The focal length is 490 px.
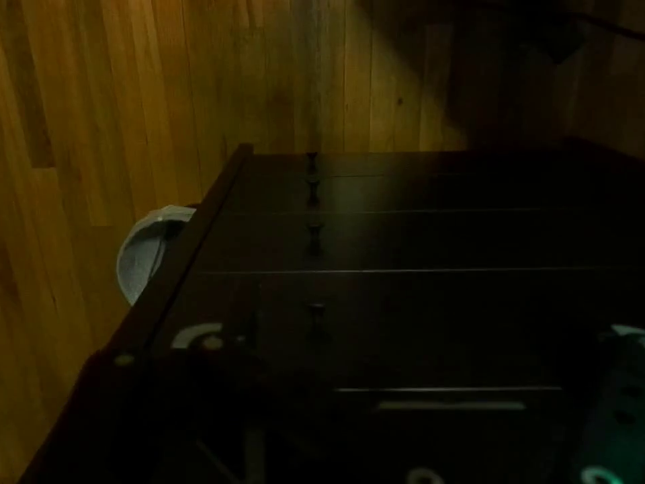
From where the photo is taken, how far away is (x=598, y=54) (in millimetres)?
1214

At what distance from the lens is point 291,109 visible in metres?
1.222

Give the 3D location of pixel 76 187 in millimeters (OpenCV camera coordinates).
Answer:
(-653, -144, 1278)

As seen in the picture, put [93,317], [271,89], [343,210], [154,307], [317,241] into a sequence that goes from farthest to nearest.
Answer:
[93,317] > [271,89] > [343,210] > [317,241] > [154,307]

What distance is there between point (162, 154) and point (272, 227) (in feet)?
2.217

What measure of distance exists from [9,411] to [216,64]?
1319 mm

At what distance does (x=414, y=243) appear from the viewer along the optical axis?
0.653 meters

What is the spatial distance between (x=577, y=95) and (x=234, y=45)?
844 mm

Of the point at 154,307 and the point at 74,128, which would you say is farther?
the point at 74,128

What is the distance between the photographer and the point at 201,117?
121.7 cm

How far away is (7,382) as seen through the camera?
1527mm

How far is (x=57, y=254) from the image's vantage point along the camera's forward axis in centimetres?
135.5

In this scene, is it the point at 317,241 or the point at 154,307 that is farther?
the point at 317,241

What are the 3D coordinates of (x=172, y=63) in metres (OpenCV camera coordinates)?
(-0.361, -0.429, 1.167)

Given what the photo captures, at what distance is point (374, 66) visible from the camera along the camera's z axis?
3.921 feet

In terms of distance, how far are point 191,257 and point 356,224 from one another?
9.57 inches

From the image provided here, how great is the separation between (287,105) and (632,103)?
849 millimetres

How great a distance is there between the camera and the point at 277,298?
50.7 centimetres

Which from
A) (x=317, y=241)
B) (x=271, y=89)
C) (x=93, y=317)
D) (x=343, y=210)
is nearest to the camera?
(x=317, y=241)

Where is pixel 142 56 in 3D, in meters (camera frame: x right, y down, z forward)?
(-0.430, -0.444, 1.158)

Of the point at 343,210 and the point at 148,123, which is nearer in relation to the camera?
the point at 343,210

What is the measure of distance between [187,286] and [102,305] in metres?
1.040

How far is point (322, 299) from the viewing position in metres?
0.506
